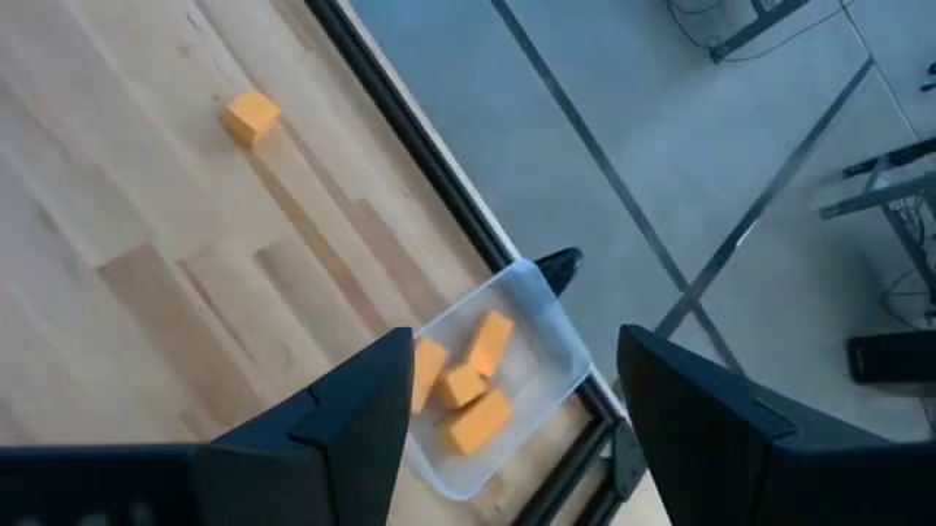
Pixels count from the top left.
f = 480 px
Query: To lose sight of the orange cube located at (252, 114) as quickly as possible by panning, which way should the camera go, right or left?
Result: right
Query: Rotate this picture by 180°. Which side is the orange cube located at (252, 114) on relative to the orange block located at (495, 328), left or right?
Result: right
